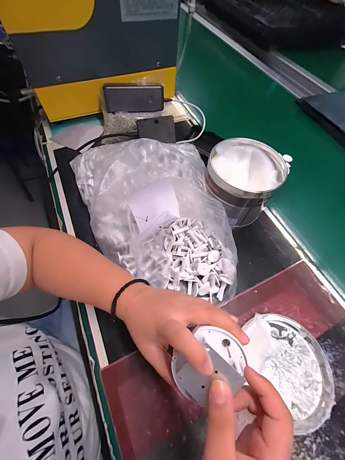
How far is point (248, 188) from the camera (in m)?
0.331
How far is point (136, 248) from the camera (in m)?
0.292
